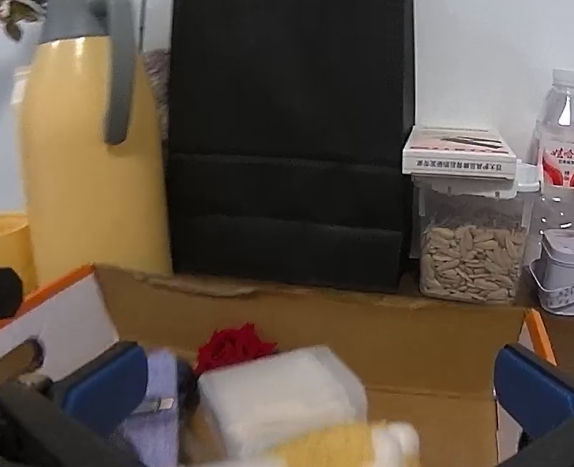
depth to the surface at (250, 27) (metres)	0.502
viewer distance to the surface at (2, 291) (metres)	0.170
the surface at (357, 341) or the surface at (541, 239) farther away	surface at (541, 239)
